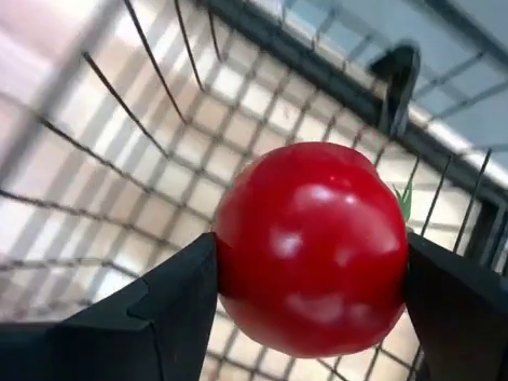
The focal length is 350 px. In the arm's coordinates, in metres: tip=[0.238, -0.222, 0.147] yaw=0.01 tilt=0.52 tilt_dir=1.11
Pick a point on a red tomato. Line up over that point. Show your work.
Red tomato: pixel (311, 248)
Going straight down, the gripper lands at: (317, 252)
Gap right in the picture ≈ -0.009 m
Gap up in the picture ≈ 0.002 m
Picture right, in the arm's axes = (cos(yaw), sin(yaw)) = (cos(0.01), sin(0.01)) = (1.000, 0.010)
Picture up, in the arm's axes = (-sin(yaw), cos(yaw)) = (-0.010, 1.000)
Move = gap right · picture right + gap up · picture up = -0.009 · (1.000, 0.010) + 0.002 · (-0.010, 1.000) = (-0.009, 0.002) m
New position = tip + move = (0.238, -0.222) + (-0.009, 0.002) = (0.229, -0.220) m
Length of the move = √((-0.009)² + 0.002²) = 0.009 m
Already lined up (within 0.02 m)? 0.009 < 0.02, so yes
